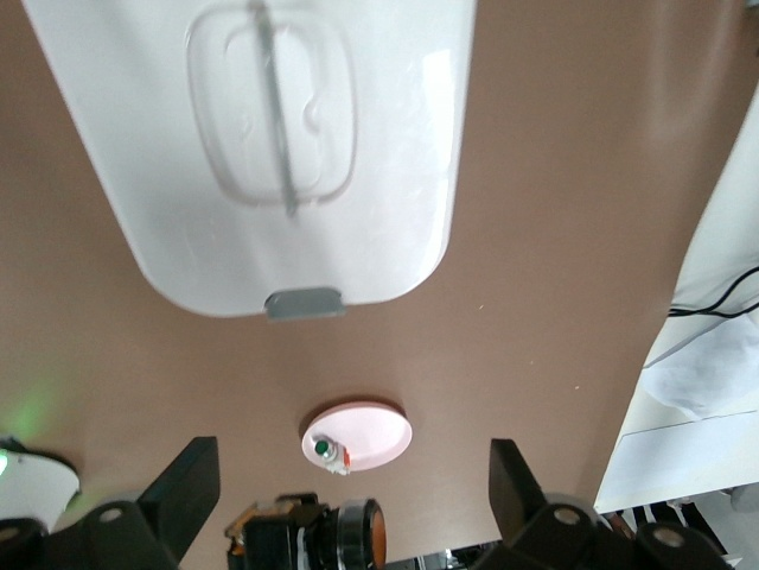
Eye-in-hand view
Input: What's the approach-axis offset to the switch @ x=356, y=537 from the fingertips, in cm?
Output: Roughly 10.3 centimeters.
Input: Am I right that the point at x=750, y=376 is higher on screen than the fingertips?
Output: Yes.
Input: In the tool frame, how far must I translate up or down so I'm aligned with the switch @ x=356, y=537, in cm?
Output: 9.6 centimeters down.
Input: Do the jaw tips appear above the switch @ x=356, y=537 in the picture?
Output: Yes.
